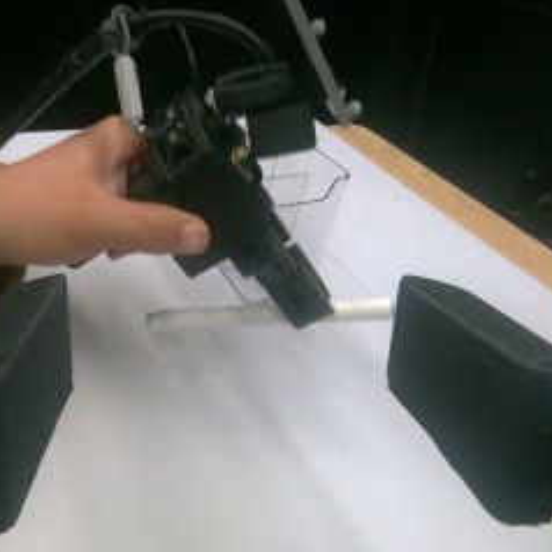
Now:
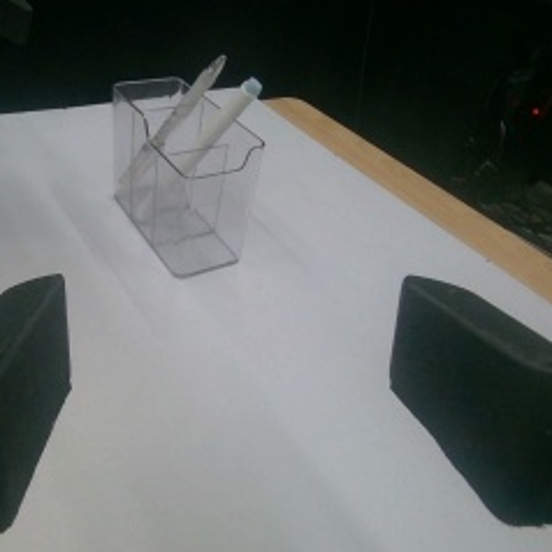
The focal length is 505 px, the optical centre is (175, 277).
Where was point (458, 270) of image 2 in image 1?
[538, 314]
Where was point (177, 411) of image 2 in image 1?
[251, 444]
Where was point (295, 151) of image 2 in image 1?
[363, 180]
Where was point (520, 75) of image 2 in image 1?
out of view
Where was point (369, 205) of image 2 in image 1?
[442, 240]
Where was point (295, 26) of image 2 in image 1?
[354, 51]
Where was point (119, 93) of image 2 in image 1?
hidden
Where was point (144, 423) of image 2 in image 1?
[218, 454]
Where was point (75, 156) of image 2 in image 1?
hidden
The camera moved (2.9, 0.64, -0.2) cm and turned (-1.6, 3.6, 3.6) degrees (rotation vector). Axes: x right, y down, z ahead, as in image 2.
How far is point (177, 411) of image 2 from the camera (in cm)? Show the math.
Match in image 1: (251, 444)
Lens distortion: small
Without the rotation = (251, 444) rotated by (1.6, -3.6, -3.6) degrees = (228, 423)
Disparity in x = 228 - 177 = 51 px
Pixels from centre = 228 - 175 = 53 px
Depth = (focal length · move right - pixels from centre · move ahead) / disparity = (505 · 2.9 - 53 · (-0.2)) / 51 = (1464.5 - (-10.6)) / 51 = 1475.1 / 51 = 28.9 cm
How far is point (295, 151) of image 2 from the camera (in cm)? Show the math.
Match in image 1: (363, 180)
Lens distortion: small
Without the rotation = (363, 180) rotated by (1.6, -3.6, -3.6) degrees = (322, 157)
Disparity in x = 322 - 295 = 27 px
Pixels from centre = 322 - 175 = 147 px
Depth = (focal length · move right - pixels from centre · move ahead) / disparity = (505 · 2.9 - 147 · (-0.2)) / 27 = (1464.5 - (-29.4)) / 27 = 1493.9 / 27 = 55.3 cm
